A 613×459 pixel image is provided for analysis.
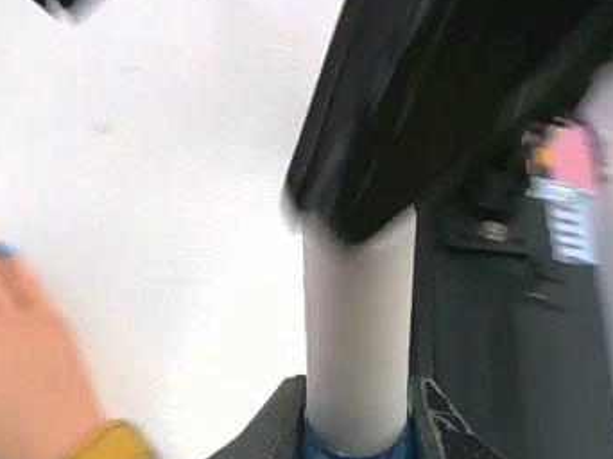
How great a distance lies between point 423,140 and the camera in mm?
68

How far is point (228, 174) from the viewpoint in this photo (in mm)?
506

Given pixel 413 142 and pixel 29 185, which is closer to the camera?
pixel 413 142

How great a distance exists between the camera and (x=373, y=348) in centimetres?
9.0

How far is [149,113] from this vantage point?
52.5 centimetres

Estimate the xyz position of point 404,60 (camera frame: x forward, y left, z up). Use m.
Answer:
(0.063, -0.009, 0.015)

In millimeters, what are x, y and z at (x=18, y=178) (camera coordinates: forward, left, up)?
(485, 188, 32)

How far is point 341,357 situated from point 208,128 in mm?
447

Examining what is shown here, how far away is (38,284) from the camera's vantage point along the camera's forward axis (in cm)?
43.8

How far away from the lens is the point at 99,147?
504 mm

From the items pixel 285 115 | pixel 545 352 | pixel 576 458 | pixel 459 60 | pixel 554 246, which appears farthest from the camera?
pixel 285 115

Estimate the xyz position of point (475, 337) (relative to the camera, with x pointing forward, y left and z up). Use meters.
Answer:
(0.459, -0.113, -0.072)

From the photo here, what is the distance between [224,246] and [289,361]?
9.1 cm

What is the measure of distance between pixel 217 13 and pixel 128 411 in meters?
0.325

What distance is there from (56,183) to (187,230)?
91 millimetres

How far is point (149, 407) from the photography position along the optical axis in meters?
0.414

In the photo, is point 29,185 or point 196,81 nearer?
point 29,185

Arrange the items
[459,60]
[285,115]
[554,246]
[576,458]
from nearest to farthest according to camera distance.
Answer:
[459,60]
[576,458]
[554,246]
[285,115]

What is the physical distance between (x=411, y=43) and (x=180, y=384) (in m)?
0.388

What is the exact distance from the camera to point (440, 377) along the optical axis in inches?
17.50

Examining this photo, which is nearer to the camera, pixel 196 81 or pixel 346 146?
pixel 346 146

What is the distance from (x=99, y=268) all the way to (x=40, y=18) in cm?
21.4

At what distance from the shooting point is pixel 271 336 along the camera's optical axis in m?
0.447
